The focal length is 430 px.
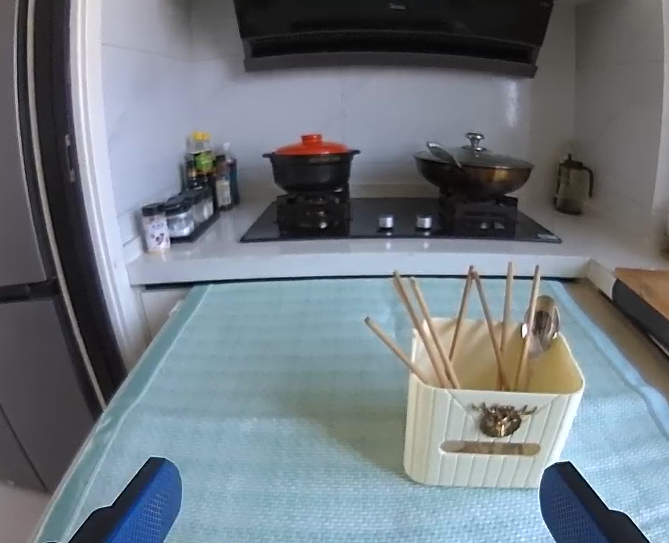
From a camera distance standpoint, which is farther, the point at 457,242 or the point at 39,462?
the point at 39,462

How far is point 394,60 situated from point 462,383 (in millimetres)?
1044

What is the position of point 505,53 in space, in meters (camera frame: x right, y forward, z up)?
(0.499, 1.116, 0.686)

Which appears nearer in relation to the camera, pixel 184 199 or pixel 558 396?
pixel 558 396

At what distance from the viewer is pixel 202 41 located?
1217 mm

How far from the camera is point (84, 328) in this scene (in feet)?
2.829

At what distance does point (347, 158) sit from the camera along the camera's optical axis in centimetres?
106.9

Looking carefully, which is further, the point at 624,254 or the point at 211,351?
the point at 624,254

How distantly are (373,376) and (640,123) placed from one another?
3.203ft

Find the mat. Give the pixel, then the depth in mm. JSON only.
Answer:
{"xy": [291, 423], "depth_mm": 480}

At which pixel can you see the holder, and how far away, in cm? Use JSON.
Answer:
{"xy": [490, 431], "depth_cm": 33.6}

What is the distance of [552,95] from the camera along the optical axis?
4.019 ft

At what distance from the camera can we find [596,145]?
111.6 cm

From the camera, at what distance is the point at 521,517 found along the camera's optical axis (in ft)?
1.062

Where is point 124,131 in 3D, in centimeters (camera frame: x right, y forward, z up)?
(-47.3, 85.8, 33.3)

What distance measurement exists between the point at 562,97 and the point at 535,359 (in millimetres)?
1203

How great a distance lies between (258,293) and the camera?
0.820m

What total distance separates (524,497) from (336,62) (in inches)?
46.94

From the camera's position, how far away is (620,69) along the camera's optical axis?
92.1cm
